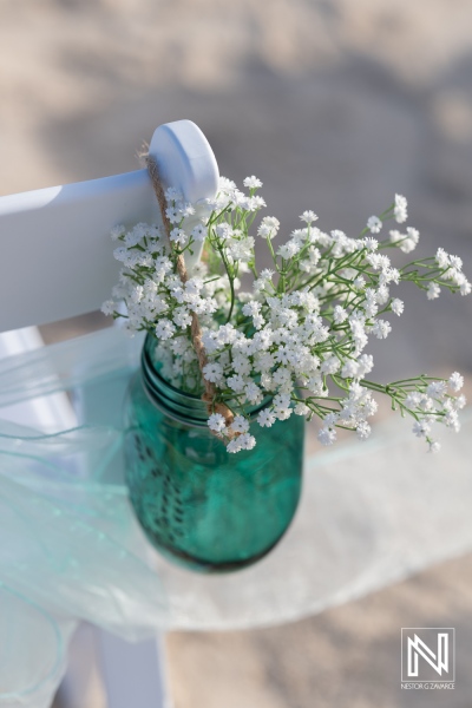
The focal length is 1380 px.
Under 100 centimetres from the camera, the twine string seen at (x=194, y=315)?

Yes

